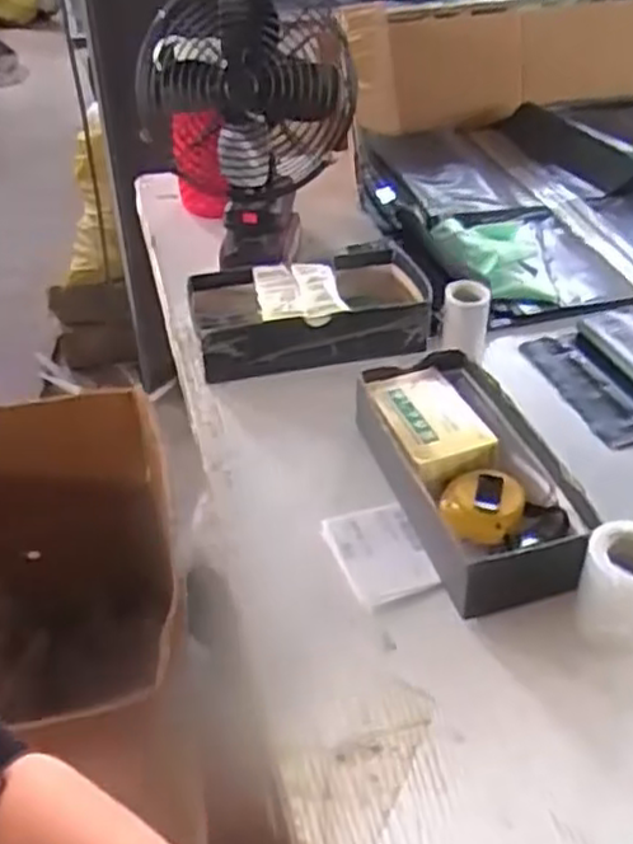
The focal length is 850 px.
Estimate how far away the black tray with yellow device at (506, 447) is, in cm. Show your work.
Opposite edges: (430, 353), (561, 594)
Real span ≈ 20.6 cm
Span in the image = sqrt((561 - 430)^2 + (594 - 353)^2) = 274 px
Distance = focal length * real span / span in the image = 850 * 20.6 / 274 = 63.9 cm
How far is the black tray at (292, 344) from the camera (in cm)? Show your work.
Opposite edges: (195, 332), (432, 293)
Real span ≈ 23.3 cm
Span in the image = sqrt((432 - 195)^2 + (332 - 293)^2) = 240 px
Distance = focal length * real span / span in the image = 850 * 23.3 / 240 = 82.5 cm
